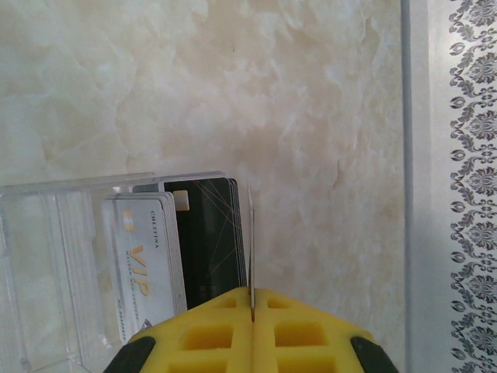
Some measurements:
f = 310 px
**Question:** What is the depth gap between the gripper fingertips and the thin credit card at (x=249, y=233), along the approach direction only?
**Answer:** 12.7 centimeters

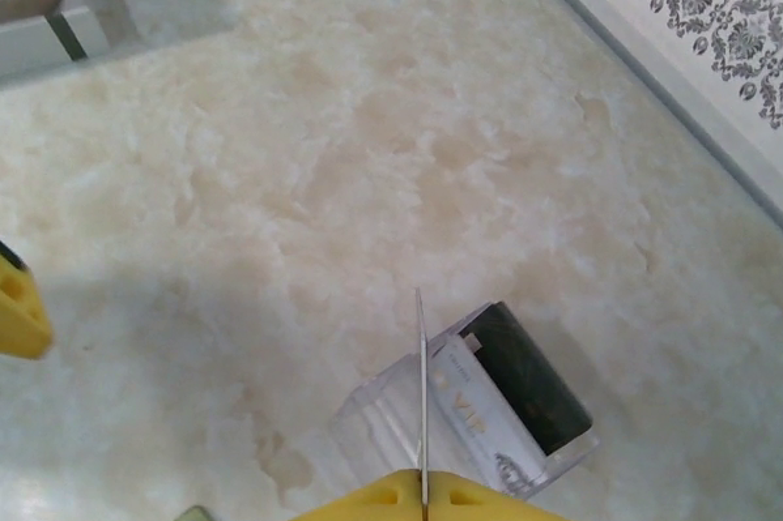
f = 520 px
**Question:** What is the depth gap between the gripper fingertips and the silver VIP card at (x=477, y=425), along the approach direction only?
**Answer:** 16.5 centimeters

